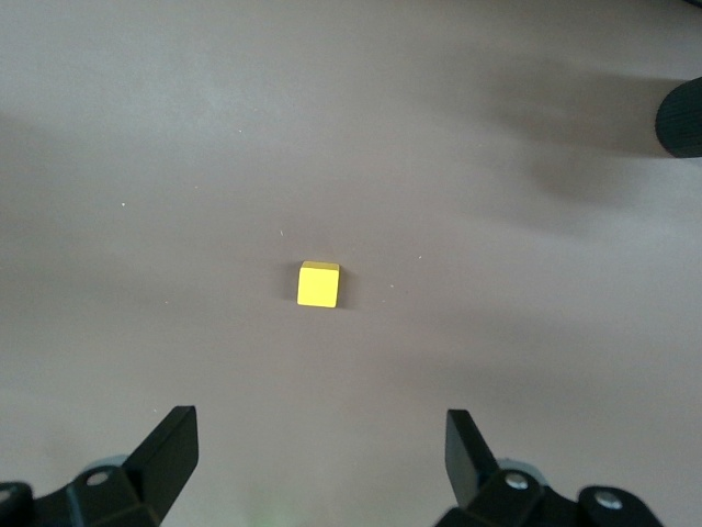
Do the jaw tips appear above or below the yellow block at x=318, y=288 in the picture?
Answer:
below
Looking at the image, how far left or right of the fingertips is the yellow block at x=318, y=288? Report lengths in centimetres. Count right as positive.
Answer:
-3.0
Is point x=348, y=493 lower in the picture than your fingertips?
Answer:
yes
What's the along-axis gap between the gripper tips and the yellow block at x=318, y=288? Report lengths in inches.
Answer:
15.0
